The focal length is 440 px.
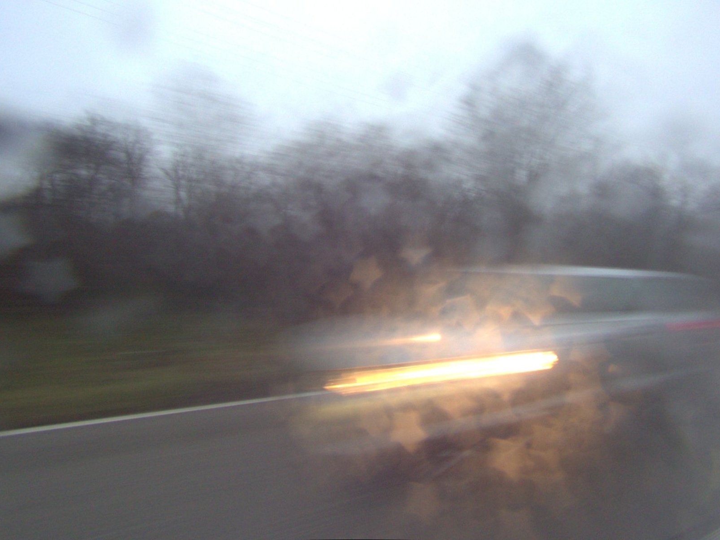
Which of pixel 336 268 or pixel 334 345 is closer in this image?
pixel 334 345

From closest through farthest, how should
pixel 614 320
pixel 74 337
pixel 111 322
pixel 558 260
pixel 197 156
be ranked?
pixel 614 320
pixel 74 337
pixel 111 322
pixel 197 156
pixel 558 260

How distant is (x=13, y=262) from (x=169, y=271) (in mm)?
2651

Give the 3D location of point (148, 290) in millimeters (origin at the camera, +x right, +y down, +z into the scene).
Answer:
(-4153, 395, 8735)

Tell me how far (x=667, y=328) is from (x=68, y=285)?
9.02 meters

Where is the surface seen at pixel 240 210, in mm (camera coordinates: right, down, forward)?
(-2718, -1293, 10058)

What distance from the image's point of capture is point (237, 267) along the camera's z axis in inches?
386

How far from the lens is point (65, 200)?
8265 mm

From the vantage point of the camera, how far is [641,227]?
18.3 m

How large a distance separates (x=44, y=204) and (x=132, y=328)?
8.98 feet

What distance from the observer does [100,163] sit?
8304 millimetres

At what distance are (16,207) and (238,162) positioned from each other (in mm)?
4231

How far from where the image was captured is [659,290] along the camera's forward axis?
14.9 feet

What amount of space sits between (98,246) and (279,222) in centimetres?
363

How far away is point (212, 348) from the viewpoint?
7897 mm

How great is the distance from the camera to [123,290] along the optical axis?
27.9 feet

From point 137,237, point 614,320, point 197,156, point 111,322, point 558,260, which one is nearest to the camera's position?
point 614,320

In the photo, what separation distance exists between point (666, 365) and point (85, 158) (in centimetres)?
940

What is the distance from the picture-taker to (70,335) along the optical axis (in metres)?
7.32

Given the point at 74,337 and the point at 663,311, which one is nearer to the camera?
the point at 663,311

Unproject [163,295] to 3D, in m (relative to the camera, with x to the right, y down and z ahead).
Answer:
(-3.92, 0.50, 8.86)

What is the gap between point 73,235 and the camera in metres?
9.09

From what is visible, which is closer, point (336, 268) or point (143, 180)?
point (143, 180)
